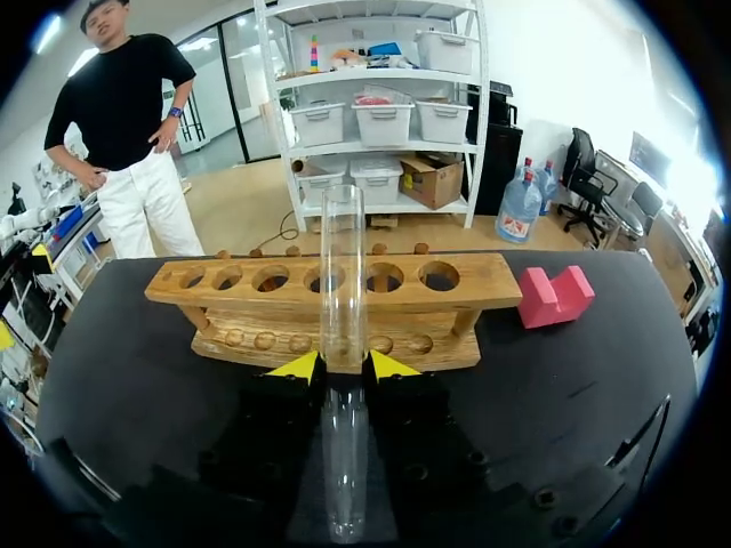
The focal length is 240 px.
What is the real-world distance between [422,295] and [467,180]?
1652mm

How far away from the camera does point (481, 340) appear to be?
0.173 m

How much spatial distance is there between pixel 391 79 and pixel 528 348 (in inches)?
67.66

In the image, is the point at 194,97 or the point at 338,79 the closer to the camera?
the point at 338,79

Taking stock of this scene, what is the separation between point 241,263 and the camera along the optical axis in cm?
13.9

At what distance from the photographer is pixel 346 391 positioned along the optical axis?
0.091 meters

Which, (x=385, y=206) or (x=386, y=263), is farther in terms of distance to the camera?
(x=385, y=206)

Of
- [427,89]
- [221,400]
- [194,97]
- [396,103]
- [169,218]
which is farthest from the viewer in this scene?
[194,97]

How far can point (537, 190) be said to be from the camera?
111.1 cm

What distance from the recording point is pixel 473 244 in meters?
1.376

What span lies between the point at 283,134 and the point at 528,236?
5.428ft

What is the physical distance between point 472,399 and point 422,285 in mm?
105

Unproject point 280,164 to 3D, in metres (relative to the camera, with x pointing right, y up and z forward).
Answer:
(-0.871, 1.251, 2.730)

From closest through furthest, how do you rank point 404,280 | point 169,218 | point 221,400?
1. point 404,280
2. point 221,400
3. point 169,218

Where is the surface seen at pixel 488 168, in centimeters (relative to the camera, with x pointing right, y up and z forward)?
(91.9, 64.9, 132.8)

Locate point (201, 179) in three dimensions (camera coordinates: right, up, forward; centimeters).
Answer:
(-221.7, 127.8, 293.6)

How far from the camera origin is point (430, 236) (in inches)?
57.65

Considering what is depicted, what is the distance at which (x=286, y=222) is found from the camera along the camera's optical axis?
1762 millimetres

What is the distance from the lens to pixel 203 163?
124.49 inches

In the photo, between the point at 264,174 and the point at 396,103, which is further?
the point at 264,174

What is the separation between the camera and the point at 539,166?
1.470 metres

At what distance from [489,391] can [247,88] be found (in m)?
3.488

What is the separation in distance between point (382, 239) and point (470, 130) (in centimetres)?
94.2
